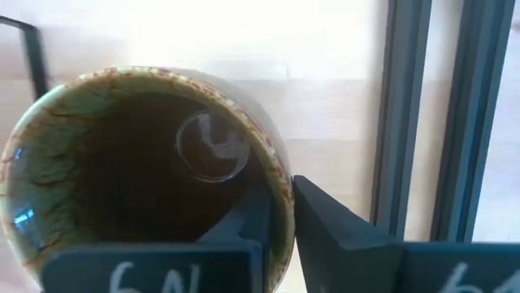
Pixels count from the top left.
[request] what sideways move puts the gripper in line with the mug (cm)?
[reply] left: 7.7 centimeters
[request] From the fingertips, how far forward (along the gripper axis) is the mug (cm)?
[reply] roughly 3.8 centimeters
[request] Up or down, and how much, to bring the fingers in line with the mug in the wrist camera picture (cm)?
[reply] up: 0.6 centimeters
